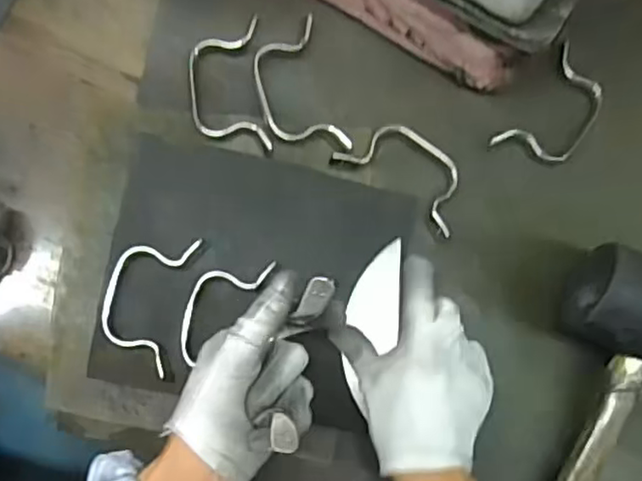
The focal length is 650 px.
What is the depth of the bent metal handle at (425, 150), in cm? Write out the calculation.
Edge pixels: (331, 156), (451, 235)
Physical size ~ 10.6 cm
Apparent size = sqrt((451 - 331)**2 + (235 - 156)**2) = 144 px
Depth = focal length * physical size / apparent size = 650 * 10.6 / 144 = 47.8 cm
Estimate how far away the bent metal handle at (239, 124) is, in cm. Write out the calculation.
Edge pixels: (254, 15), (271, 152)
Physical size ~ 10.0 cm
Apparent size = sqrt((271 - 254)**2 + (152 - 15)**2) = 138 px
Depth = focal length * physical size / apparent size = 650 * 10.0 / 138 = 47.1 cm
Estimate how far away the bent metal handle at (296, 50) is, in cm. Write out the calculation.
Edge pixels: (308, 13), (351, 152)
Physical size ~ 10.6 cm
Apparent size = sqrt((351 - 308)**2 + (152 - 13)**2) = 145 px
Depth = focal length * physical size / apparent size = 650 * 10.6 / 145 = 47.5 cm
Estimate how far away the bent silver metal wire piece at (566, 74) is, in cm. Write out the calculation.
Edge pixels: (568, 40), (489, 148)
Physical size ~ 10.0 cm
Apparent size = sqrt((568 - 489)**2 + (148 - 40)**2) = 134 px
Depth = focal length * physical size / apparent size = 650 * 10.0 / 134 = 48.5 cm
